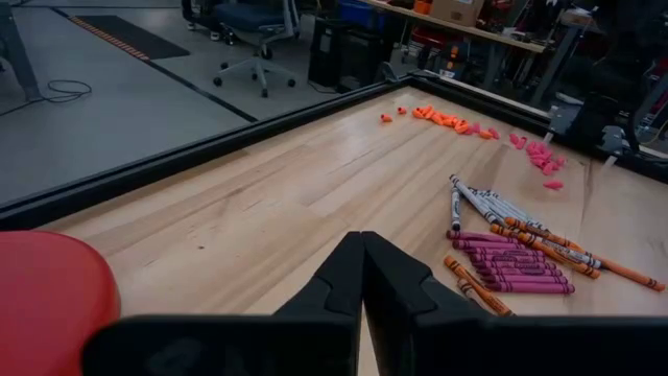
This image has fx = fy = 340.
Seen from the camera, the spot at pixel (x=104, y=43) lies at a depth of 270.0 centimeters.
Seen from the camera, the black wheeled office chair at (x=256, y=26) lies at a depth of 231.3 centimeters.
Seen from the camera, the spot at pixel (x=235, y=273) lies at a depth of 27.2 centimeters.
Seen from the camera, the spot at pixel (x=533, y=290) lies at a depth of 30.9 centimeters.
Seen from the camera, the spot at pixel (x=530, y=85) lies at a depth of 288.4 centimeters.
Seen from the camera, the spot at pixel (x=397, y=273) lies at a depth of 7.6 centimeters.
